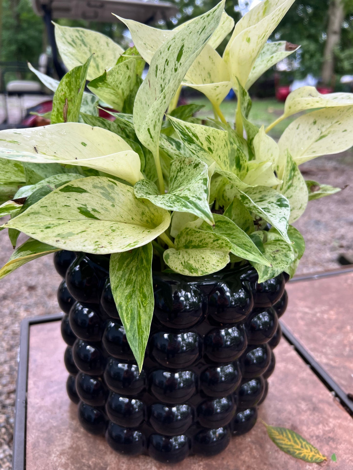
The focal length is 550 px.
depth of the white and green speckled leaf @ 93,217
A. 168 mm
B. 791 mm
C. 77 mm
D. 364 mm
D. 364 mm

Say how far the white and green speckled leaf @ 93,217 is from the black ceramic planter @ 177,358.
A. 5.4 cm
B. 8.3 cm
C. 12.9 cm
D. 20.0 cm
C. 12.9 cm

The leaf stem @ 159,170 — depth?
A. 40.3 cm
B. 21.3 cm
A. 40.3 cm

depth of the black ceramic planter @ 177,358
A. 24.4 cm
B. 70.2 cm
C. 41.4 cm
C. 41.4 cm

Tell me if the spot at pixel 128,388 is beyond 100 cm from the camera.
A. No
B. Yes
A. No

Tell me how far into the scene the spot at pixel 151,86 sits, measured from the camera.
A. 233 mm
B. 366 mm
B. 366 mm

